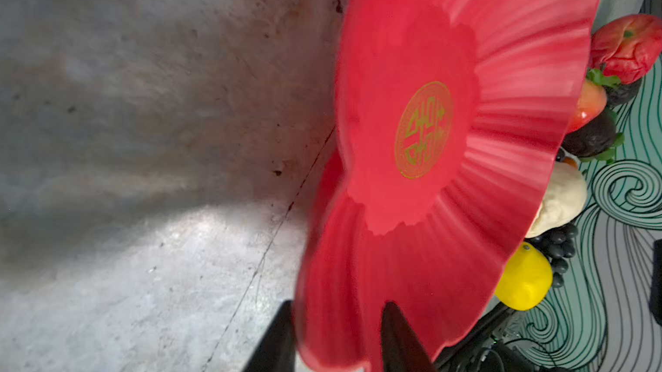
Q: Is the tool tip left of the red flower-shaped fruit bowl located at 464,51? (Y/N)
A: Y
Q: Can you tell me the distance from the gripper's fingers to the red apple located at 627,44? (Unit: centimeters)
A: 45 centimeters
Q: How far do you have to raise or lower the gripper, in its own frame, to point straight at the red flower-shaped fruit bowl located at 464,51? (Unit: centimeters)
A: up by 5 centimeters
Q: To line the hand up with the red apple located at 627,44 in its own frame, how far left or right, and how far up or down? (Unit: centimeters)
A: right by 34 centimeters, up by 4 centimeters
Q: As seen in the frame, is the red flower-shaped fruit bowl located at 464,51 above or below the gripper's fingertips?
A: above
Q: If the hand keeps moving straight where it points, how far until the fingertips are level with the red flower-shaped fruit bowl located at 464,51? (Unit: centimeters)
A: 13 centimeters
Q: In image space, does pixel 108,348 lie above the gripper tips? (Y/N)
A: N
